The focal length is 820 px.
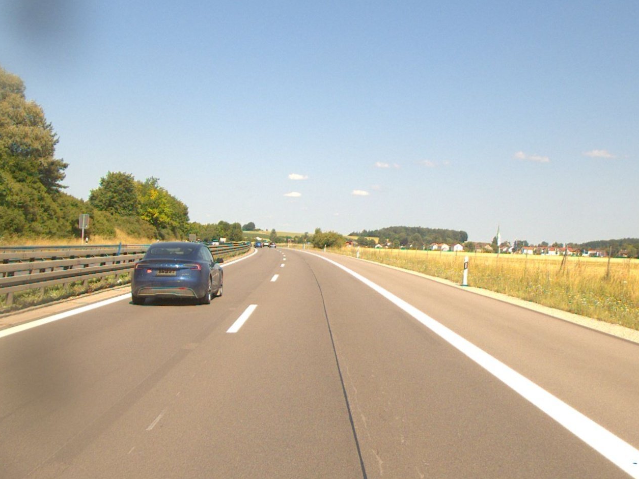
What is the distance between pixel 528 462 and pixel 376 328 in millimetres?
8908

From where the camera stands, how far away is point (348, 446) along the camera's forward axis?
6177 mm

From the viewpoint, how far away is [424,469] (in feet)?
18.1

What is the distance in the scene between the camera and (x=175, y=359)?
35.1 ft

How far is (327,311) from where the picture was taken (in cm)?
1810

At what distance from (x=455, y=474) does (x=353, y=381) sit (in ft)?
11.8

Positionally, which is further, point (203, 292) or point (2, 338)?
point (203, 292)

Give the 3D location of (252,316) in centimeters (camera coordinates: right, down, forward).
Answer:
(-135, 150, 1680)

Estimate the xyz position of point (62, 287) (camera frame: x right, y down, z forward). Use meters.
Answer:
(-6.55, 1.18, 21.10)

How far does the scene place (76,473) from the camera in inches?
216

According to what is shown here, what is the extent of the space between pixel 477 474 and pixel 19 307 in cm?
1421

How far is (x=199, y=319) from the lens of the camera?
52.4ft

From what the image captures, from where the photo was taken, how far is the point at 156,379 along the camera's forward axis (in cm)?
914

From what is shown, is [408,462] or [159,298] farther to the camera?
[159,298]

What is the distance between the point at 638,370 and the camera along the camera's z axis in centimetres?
995

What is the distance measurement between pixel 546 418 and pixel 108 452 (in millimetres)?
3728

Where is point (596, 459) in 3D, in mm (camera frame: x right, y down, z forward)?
(1971, 1497, 5815)

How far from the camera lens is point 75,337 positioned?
13.1 metres

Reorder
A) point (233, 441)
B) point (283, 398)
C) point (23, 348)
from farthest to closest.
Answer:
point (23, 348)
point (283, 398)
point (233, 441)

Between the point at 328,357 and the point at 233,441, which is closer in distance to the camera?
the point at 233,441

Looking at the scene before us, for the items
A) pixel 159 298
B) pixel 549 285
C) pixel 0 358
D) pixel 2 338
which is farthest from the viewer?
pixel 549 285

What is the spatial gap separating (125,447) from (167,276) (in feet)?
35.7

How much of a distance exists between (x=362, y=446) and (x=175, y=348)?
6.18 metres
